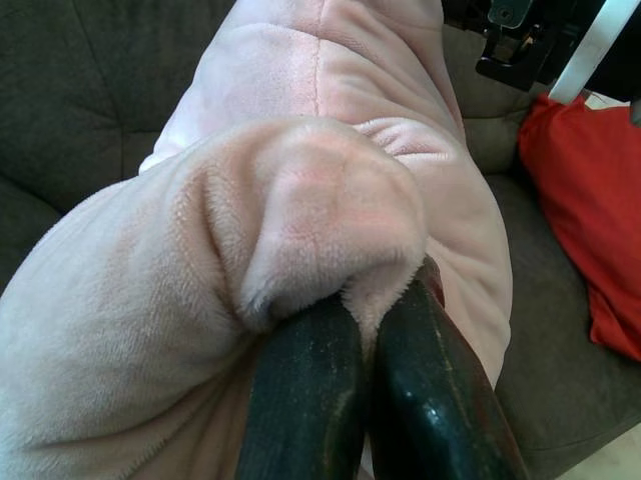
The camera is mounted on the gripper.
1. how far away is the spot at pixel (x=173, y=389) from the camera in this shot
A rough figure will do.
Roughly 7 cm
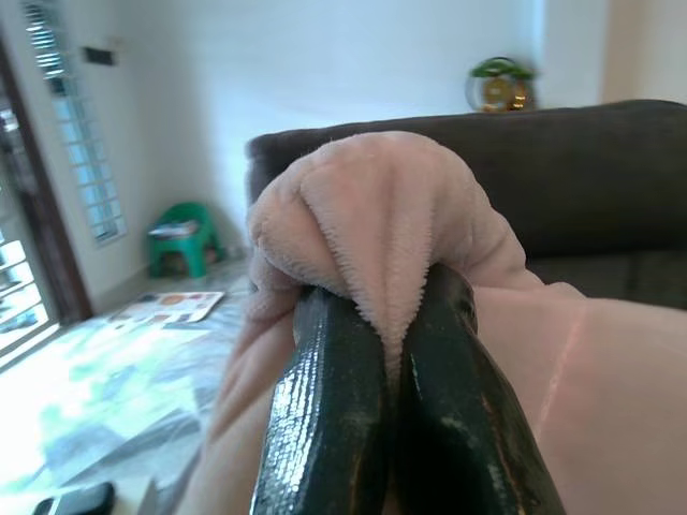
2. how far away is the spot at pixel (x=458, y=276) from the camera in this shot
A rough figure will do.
Roughly 8 cm
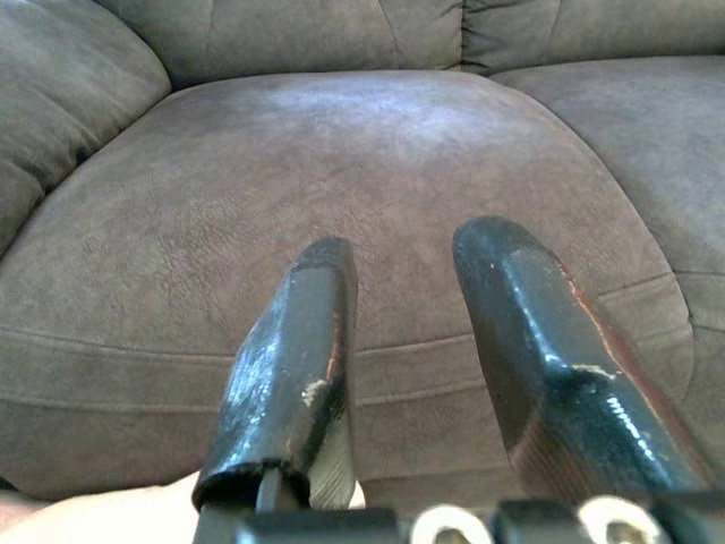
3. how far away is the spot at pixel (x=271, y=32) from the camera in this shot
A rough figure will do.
Roughly 61 cm
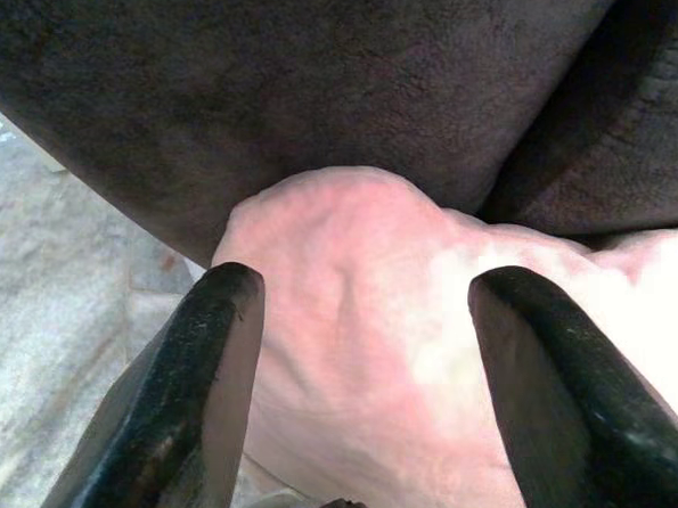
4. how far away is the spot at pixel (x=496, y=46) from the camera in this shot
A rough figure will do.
Roughly 14 cm
